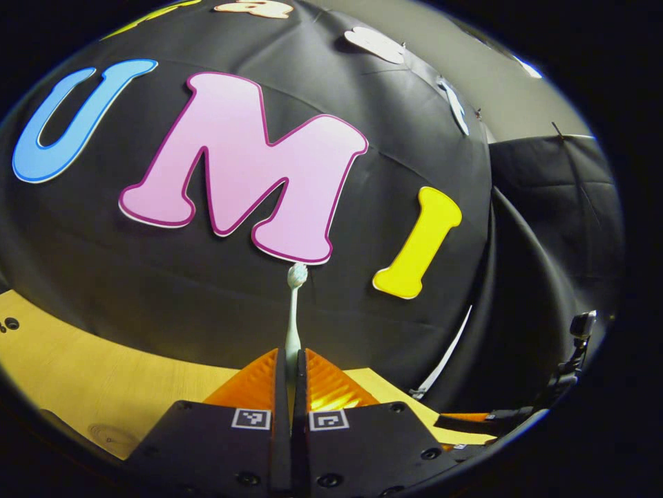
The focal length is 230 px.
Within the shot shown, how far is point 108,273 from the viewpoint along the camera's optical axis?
0.21 m

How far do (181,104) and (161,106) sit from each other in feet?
0.11

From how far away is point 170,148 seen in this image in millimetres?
224

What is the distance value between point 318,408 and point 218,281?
0.30 m

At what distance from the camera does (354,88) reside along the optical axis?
36.6 centimetres

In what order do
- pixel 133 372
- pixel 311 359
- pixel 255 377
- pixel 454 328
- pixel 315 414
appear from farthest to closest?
pixel 454 328 → pixel 133 372 → pixel 311 359 → pixel 255 377 → pixel 315 414

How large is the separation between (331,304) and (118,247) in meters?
0.40

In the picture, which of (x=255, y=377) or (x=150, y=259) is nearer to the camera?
(x=255, y=377)

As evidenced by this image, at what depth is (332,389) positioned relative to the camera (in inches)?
3.48

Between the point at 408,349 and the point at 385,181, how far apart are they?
56.3 cm

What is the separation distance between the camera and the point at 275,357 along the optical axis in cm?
11.8

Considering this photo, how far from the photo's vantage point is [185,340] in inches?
12.00

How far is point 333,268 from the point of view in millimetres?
418

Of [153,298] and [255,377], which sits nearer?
[255,377]

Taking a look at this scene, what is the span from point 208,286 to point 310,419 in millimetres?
310

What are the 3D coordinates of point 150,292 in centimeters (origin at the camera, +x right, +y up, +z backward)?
(-28.2, -7.9, -25.6)

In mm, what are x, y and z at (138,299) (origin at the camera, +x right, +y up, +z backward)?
(-306, -93, -247)

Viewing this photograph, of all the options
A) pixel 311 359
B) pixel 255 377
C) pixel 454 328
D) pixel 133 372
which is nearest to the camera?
pixel 255 377

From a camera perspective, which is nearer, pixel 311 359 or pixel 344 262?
pixel 311 359

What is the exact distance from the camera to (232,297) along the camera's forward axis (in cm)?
32.9

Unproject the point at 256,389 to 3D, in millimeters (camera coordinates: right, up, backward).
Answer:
(-33, -77, -82)

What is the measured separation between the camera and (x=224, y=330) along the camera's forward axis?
334mm

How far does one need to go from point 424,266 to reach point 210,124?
1.887 ft
